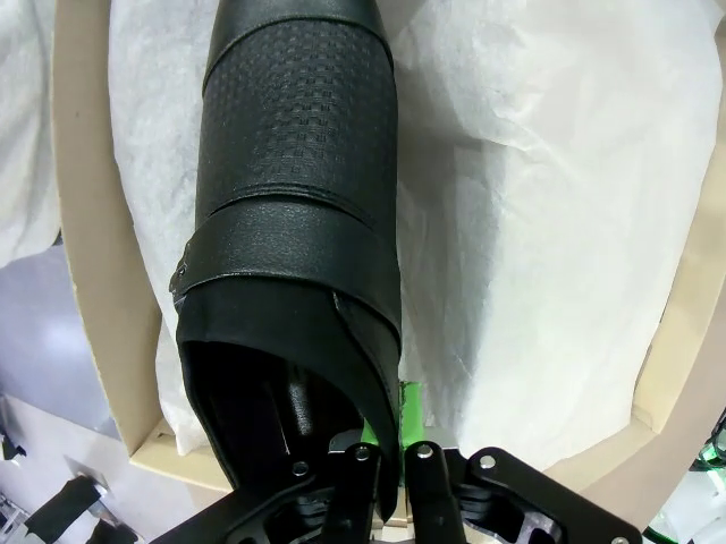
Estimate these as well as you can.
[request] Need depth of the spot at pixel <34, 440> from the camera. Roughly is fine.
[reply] 2063 millimeters
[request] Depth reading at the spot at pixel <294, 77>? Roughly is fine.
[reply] 108 millimeters
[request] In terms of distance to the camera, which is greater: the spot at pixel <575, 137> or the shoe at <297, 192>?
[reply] the spot at pixel <575, 137>
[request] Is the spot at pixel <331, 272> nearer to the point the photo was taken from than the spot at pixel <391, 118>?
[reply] yes
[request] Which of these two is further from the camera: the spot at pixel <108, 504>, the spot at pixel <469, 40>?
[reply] the spot at pixel <108, 504>
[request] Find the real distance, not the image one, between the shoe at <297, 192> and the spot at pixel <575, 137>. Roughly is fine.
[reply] 111 millimeters
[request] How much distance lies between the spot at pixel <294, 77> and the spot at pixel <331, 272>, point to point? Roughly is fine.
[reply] 60 millimeters
